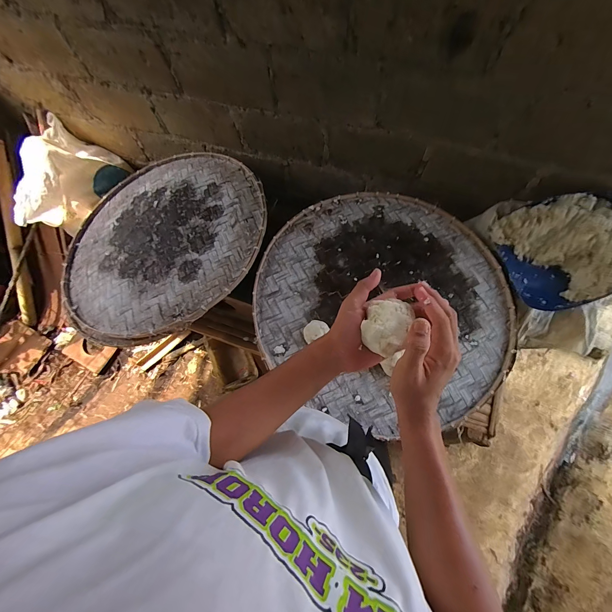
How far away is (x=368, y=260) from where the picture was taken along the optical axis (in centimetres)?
87.1

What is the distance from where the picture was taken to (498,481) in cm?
124.5

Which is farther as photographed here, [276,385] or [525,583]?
[525,583]

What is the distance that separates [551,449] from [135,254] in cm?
192.1

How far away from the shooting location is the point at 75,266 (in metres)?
0.970

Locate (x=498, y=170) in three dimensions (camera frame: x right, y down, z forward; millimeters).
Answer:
(568, -399, 855)

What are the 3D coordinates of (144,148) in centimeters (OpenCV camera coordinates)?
(-67.4, -65.8, 121.3)

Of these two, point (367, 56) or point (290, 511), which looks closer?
point (290, 511)

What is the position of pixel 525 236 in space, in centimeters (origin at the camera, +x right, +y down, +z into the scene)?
(64.4, -20.2, 84.9)

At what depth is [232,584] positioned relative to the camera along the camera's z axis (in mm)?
162

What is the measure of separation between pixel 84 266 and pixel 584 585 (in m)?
2.218

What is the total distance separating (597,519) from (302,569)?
175.4 cm

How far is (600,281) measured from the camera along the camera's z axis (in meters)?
0.796

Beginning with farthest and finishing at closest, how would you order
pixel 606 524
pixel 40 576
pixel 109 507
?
pixel 606 524 → pixel 109 507 → pixel 40 576

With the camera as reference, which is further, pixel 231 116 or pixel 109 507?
pixel 231 116

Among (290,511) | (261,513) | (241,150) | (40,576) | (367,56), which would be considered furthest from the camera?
(241,150)

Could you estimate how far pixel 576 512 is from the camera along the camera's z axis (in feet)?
4.137

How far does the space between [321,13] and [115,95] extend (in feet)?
2.574

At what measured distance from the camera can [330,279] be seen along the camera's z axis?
0.857m

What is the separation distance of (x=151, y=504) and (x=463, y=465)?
4.792 feet

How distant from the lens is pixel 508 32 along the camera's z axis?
0.584m

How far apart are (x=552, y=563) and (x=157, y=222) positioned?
205.2 centimetres

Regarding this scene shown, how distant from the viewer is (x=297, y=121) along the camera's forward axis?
91.1cm
